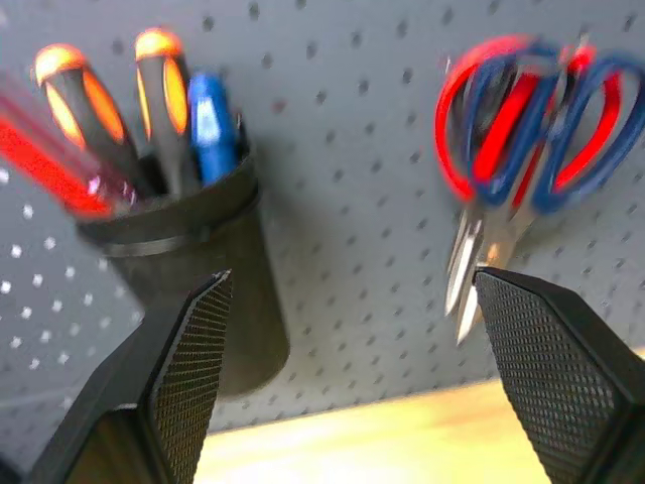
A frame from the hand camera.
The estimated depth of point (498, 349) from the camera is 95 mm.
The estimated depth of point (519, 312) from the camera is 85 mm.
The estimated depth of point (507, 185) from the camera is 211 mm.
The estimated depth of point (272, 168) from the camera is 237 mm.
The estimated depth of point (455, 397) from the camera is 340 mm.
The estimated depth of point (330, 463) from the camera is 322 mm.
